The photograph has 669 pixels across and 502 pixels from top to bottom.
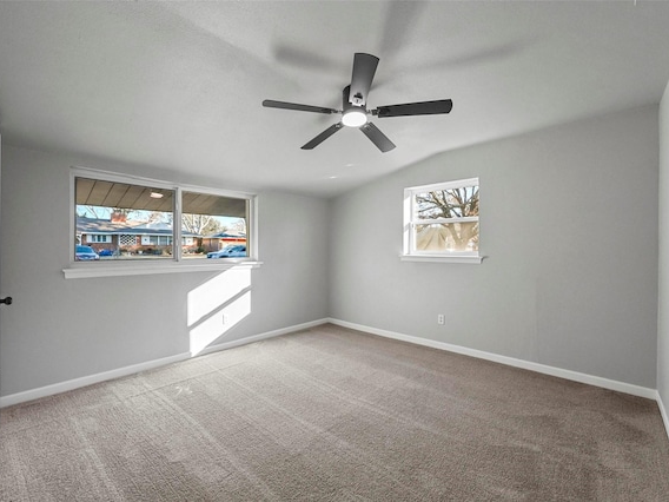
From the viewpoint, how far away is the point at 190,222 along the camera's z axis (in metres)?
4.06

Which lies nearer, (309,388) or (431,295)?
(309,388)

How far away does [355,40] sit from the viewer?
207 centimetres

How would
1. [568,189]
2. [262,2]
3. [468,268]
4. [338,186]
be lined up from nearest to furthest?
[262,2]
[568,189]
[468,268]
[338,186]

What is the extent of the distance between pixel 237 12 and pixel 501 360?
4.01 meters

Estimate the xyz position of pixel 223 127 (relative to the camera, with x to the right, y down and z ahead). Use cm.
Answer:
(-97, -107, 293)

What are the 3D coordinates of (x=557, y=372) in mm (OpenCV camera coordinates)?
(2234, 1224, 3513)

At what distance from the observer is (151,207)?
372 cm

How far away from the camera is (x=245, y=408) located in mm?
2772

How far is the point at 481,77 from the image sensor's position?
253 cm

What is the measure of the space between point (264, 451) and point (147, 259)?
247 cm

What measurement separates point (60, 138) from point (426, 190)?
12.9ft

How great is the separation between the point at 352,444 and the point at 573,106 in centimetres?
328

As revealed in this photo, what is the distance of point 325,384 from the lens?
10.7ft

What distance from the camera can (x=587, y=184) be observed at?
3330 mm

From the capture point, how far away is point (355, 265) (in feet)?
17.5

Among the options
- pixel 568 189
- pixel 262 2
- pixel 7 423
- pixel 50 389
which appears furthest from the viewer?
pixel 568 189

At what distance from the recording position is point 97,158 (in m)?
3.17

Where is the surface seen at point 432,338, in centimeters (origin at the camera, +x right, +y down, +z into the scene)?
(126, 113, 444)

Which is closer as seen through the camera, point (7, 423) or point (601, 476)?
point (601, 476)

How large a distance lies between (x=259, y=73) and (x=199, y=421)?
8.39ft

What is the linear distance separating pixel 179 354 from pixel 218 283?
3.00ft

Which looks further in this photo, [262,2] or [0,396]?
[0,396]
